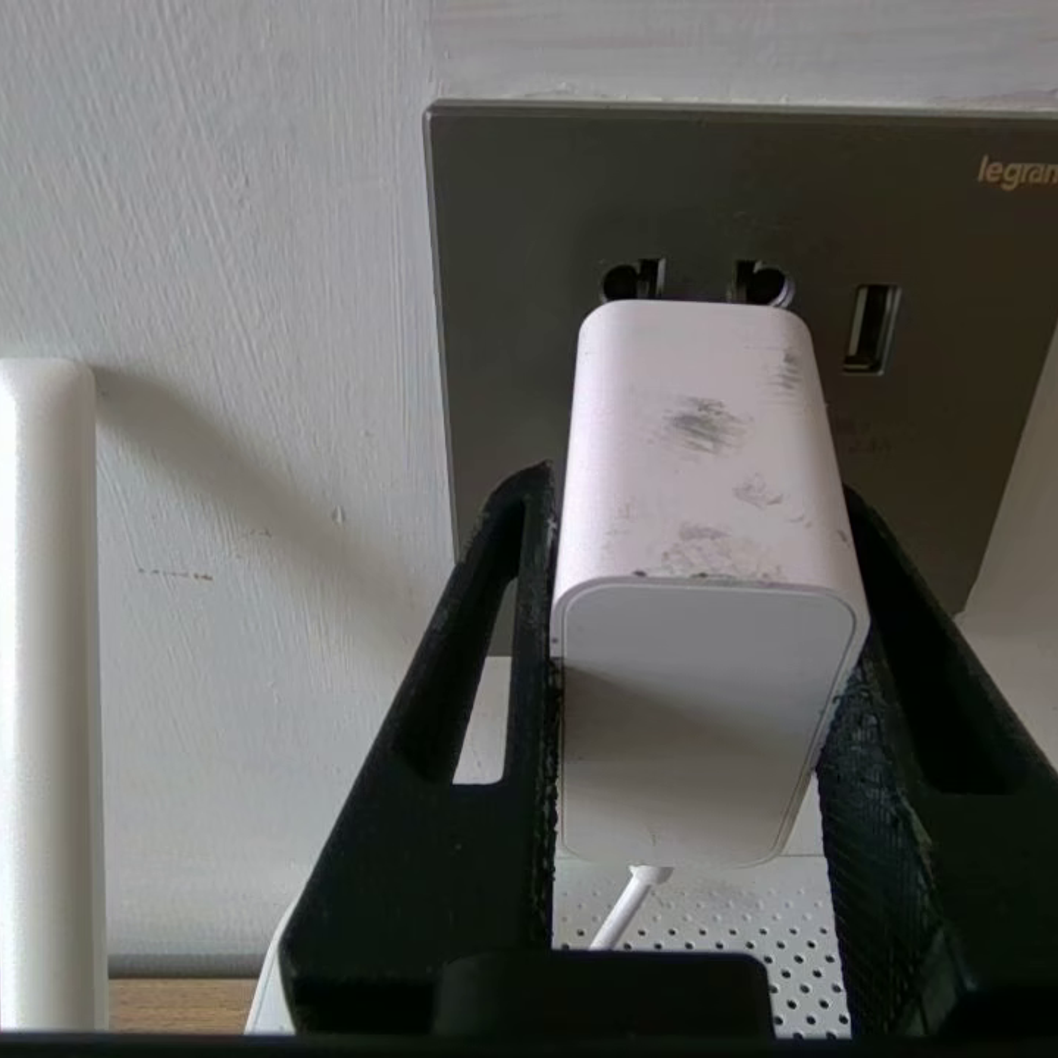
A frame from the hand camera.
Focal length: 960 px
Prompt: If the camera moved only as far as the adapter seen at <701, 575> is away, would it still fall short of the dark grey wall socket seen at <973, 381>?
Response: yes

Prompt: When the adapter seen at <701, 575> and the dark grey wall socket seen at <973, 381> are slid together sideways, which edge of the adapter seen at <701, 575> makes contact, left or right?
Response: right

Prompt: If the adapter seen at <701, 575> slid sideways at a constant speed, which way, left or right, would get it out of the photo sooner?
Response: right

